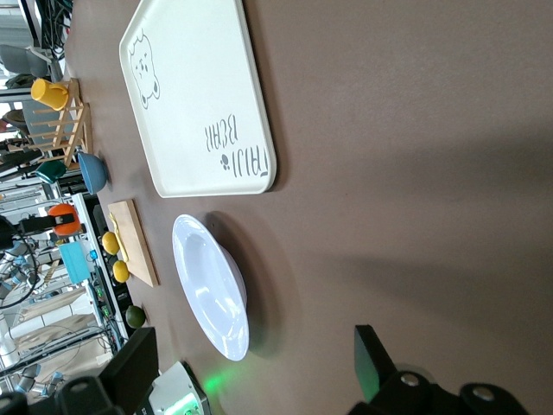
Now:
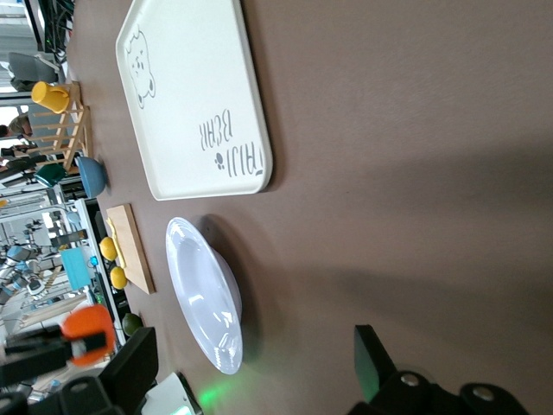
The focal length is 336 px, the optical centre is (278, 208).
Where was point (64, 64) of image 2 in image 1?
[62, 60]
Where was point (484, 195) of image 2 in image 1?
[464, 200]
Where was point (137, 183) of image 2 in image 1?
[140, 180]
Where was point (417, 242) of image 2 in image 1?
[408, 239]
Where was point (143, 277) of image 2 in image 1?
[146, 270]
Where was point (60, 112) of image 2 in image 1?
[60, 109]
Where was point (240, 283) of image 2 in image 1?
[245, 275]
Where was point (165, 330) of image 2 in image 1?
[169, 321]
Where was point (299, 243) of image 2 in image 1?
[302, 239]
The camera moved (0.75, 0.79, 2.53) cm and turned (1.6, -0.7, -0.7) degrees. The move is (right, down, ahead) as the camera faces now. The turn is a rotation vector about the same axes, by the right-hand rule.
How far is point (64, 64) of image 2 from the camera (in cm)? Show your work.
In image 1: (62, 60)
Lens distortion: small
With the camera's turn undone = (62, 60) rotated by (-1.6, 0.7, 0.7) degrees = (72, 70)
Shift in x = 72 − 64 = 8 px, too small to triangulate
Depth by eye ≈ 110.5 cm
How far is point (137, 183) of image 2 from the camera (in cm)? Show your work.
In image 1: (140, 180)
Lens distortion: small
With the camera's turn undone = (140, 180) rotated by (-1.6, 0.7, 0.7) degrees = (145, 188)
Shift in x = 145 − 137 = 8 px, too small to triangulate
Depth by eye ≈ 71.5 cm
